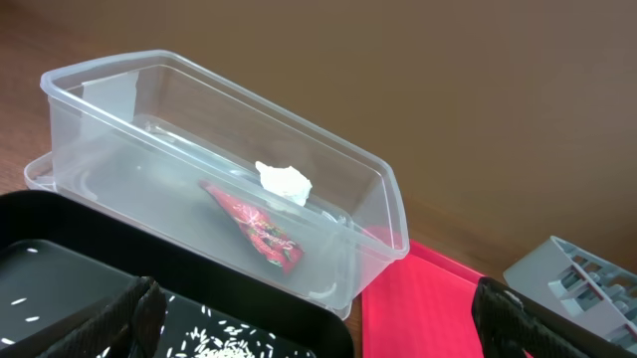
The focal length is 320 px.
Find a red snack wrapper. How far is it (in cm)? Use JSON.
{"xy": [282, 252], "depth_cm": 28.2}
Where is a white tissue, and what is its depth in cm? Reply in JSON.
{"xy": [284, 182], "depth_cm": 37.7}
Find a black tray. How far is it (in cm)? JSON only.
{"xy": [96, 252], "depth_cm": 24.5}
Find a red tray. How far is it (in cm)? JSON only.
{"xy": [419, 296], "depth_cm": 39.5}
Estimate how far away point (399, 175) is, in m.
0.646
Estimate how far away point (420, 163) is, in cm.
63.0
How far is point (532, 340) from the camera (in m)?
0.069
